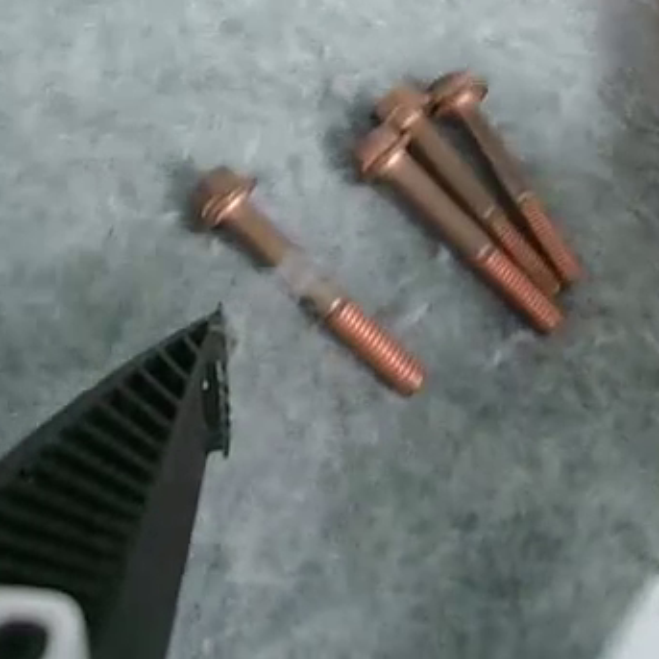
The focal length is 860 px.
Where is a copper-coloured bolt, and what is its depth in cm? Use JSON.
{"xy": [219, 200], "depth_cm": 22.0}
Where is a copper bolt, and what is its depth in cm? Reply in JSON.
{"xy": [460, 91], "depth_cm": 27.2}
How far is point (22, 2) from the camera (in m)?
0.254
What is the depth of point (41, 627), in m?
0.071
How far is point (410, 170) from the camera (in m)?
0.247
